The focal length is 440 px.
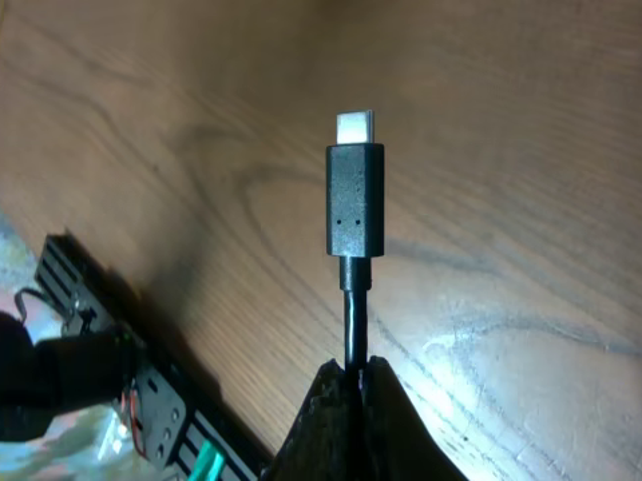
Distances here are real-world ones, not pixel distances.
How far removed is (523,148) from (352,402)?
0.202 metres

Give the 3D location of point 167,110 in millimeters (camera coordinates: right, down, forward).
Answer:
(-143, -122, 412)

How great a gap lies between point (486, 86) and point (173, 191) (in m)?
0.283

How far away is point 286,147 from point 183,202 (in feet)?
0.402

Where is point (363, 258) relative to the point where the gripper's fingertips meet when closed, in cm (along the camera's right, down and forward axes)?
(0.4, -3.1, -0.3)

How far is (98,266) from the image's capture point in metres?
0.469

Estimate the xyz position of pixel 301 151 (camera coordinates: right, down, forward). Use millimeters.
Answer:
(-14, -65, 319)

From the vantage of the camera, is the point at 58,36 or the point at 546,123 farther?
the point at 58,36

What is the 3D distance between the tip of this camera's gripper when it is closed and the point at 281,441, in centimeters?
24.9

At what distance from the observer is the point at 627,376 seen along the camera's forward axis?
19.7 cm

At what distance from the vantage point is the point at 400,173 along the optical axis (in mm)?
271

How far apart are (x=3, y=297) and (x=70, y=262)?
20.70 inches

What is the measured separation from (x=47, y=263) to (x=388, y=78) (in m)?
0.424

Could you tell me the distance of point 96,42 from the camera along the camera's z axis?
0.493 meters

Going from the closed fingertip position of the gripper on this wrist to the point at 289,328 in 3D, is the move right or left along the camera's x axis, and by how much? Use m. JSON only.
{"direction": "left", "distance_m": 0.027}

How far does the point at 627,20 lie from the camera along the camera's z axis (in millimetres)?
204

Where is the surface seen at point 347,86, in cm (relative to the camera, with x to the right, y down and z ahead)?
(1.8, -10.7, 29.8)

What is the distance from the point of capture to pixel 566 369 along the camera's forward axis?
21.3 centimetres

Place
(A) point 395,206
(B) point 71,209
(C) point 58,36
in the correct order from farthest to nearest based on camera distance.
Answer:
(C) point 58,36, (B) point 71,209, (A) point 395,206

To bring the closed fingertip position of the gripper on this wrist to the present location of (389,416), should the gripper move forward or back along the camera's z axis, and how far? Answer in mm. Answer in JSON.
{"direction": "back", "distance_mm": 26}

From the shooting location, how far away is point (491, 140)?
0.240 meters

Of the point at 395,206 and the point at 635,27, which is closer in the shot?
the point at 635,27

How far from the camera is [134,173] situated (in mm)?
439

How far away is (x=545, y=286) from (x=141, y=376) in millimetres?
319

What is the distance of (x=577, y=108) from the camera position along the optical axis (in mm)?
215

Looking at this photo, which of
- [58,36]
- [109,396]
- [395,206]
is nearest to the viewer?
[395,206]

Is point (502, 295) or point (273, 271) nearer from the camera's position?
point (502, 295)
